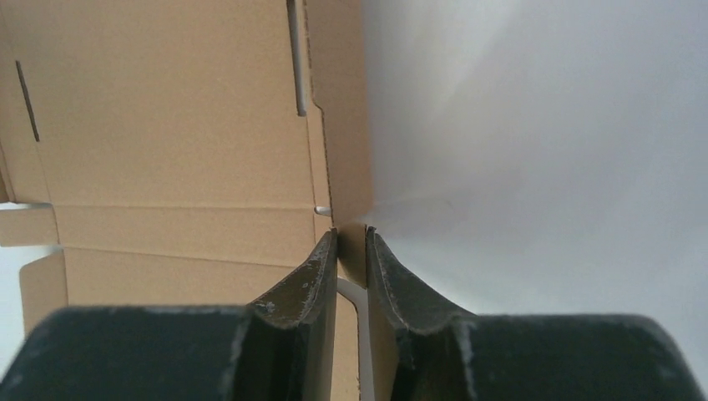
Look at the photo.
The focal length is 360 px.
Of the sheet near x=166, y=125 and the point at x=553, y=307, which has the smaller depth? the point at x=553, y=307
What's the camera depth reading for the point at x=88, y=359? approx. 3.0 centimeters
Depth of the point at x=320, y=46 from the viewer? approx. 14.2 centimeters
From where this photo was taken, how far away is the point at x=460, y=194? approx. 13.9 centimeters
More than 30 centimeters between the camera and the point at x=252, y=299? no
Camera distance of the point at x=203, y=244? approx. 19.3 centimeters
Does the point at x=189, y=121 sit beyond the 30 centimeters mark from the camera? no
